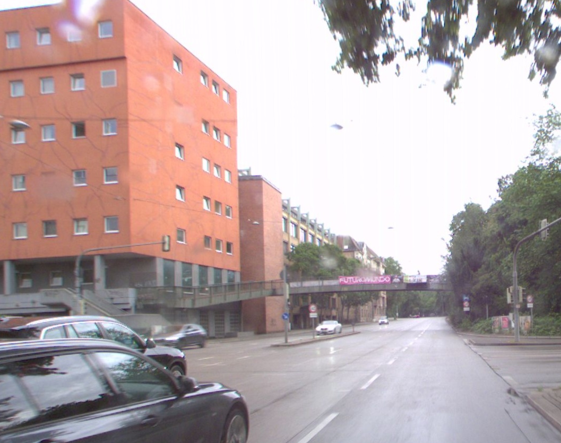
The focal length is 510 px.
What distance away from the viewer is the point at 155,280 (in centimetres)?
4914

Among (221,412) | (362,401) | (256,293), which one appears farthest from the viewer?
(256,293)

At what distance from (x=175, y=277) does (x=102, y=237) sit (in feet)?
22.5

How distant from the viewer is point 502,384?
10188 mm

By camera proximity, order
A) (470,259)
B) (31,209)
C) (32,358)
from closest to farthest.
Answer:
(32,358)
(470,259)
(31,209)

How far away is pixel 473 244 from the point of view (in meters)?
46.4

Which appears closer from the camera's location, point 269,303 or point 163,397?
point 163,397

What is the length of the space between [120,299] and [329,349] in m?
25.0

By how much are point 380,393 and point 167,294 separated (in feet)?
137

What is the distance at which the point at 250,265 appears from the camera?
67487mm

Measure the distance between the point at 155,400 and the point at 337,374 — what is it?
1049 centimetres

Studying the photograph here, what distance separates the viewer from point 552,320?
33882 millimetres

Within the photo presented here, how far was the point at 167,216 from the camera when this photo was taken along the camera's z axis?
170 ft

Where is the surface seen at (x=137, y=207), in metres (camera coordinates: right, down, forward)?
(-10.90, -0.80, 48.35)

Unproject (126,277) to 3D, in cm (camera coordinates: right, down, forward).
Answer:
(-1260, 512, 5041)

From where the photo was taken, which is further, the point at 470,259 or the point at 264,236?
the point at 264,236

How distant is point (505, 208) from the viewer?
163 feet

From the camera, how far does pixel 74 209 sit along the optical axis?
49.3 meters

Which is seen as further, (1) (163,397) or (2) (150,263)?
(2) (150,263)

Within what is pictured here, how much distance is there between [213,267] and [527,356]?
142 ft

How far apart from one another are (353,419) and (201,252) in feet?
160

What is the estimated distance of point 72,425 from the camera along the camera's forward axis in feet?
11.1

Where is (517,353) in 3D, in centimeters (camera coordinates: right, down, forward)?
(942, 512, 1887)
